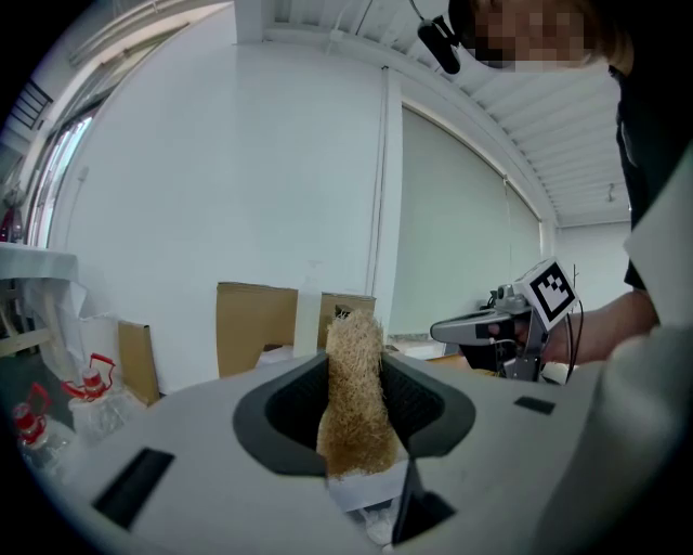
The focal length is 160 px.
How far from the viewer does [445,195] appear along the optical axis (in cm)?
109.4

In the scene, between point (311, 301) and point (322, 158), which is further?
point (322, 158)

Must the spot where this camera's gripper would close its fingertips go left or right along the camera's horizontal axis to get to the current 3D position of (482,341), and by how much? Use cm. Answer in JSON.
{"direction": "right", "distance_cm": 15.7}

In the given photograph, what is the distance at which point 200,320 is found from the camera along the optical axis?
0.49m

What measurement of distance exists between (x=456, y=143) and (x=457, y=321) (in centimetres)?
193.5

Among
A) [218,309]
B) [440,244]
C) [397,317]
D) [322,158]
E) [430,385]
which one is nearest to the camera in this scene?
[430,385]

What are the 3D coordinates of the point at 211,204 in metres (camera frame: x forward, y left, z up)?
(0.501, 0.538, 0.280)

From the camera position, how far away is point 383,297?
0.69m

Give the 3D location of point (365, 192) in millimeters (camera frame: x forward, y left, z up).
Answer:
(698, -76, 380)

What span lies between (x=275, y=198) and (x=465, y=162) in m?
1.76

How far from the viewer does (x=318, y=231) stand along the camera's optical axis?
0.64 metres

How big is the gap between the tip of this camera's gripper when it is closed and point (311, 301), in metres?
0.36

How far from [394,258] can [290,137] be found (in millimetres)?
737

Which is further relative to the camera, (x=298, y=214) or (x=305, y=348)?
(x=298, y=214)

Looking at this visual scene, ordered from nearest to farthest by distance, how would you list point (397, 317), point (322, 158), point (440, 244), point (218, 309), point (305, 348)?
point (305, 348) < point (218, 309) < point (322, 158) < point (397, 317) < point (440, 244)

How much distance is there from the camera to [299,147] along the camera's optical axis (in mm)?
606

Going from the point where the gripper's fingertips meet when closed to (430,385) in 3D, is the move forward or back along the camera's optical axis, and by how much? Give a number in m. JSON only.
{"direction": "back", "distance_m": 0.047}

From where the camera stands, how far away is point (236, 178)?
0.53 metres

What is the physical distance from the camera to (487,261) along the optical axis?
126.2 cm

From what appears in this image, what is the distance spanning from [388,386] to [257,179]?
30.15 inches

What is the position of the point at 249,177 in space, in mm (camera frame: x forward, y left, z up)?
(546, 403, 400)

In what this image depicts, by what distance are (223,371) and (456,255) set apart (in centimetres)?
154.9

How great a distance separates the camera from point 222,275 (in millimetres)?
520

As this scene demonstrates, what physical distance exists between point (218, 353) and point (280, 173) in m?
0.76

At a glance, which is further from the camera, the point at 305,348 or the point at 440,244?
the point at 440,244

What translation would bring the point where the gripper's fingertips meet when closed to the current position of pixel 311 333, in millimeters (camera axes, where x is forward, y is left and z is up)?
(343, 117, -115)

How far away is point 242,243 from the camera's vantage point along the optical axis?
545mm
